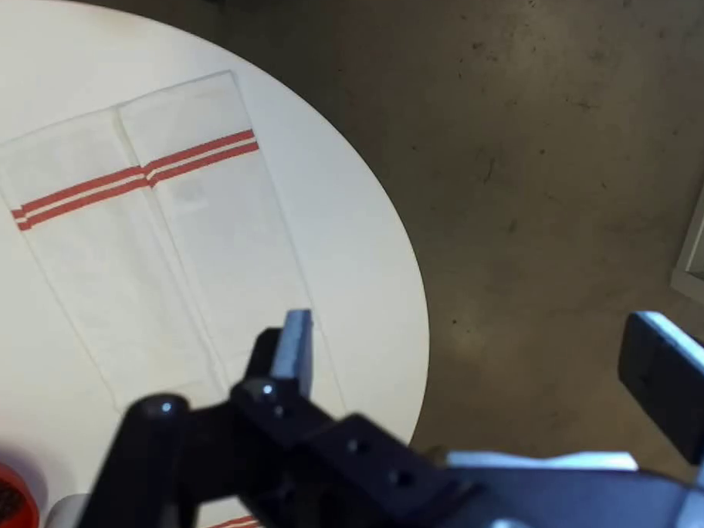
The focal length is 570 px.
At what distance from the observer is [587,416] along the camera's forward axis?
183.4 centimetres

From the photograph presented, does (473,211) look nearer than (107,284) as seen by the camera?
No

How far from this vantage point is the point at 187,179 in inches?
25.06

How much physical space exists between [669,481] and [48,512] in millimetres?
843

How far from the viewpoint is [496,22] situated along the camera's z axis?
137.5cm

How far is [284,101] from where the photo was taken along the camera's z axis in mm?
631

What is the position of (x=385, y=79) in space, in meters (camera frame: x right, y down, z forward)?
(0.081, -0.445, 1.372)

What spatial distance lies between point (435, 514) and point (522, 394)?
1.795 m

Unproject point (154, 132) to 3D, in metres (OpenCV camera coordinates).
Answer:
(-0.213, -0.142, 0.613)

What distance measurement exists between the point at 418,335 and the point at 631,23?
1159 mm

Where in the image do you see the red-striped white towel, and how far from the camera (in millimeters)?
(234,243), 671 millimeters

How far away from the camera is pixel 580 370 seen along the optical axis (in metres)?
1.768

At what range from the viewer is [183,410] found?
0.352 ft

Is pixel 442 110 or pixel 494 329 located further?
pixel 494 329

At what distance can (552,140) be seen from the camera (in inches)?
59.08

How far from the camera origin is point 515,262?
1.597 m

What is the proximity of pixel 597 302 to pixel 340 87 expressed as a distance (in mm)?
996
